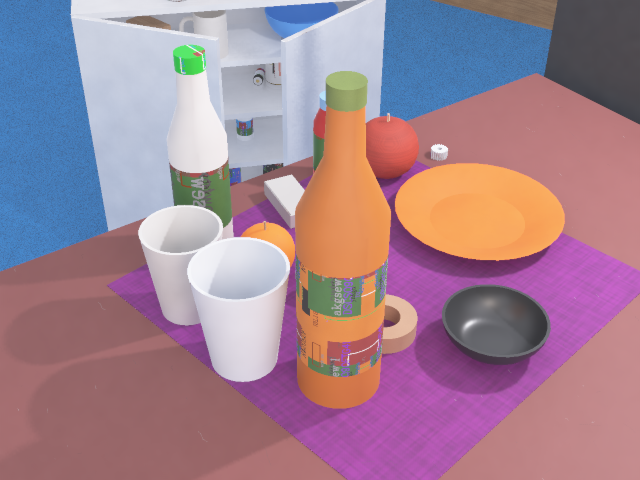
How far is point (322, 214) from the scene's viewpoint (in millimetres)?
657

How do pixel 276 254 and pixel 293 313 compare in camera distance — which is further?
pixel 293 313

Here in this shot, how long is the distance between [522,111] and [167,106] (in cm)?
100.6

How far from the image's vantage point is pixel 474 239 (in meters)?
0.962

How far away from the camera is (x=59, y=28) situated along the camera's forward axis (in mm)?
3648

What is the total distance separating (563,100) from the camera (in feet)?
4.040

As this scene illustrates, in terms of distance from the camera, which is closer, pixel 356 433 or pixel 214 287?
pixel 356 433

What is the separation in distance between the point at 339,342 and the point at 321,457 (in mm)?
98

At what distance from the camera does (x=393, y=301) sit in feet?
2.809

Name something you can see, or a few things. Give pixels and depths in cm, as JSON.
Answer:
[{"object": "bottle", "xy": [198, 141], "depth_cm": 84.5}, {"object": "plate", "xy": [479, 211], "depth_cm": 100.5}]

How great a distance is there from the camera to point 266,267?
794mm

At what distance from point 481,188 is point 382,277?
0.375m

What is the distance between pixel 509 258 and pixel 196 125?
1.148ft

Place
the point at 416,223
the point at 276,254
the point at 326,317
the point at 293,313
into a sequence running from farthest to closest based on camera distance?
1. the point at 416,223
2. the point at 293,313
3. the point at 276,254
4. the point at 326,317

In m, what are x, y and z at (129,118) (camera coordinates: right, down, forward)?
(-0.446, -0.285, 2.039)

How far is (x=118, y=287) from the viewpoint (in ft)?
2.951

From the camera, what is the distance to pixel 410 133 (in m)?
1.032

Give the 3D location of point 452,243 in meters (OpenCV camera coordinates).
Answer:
(0.145, 0.004, 0.953)
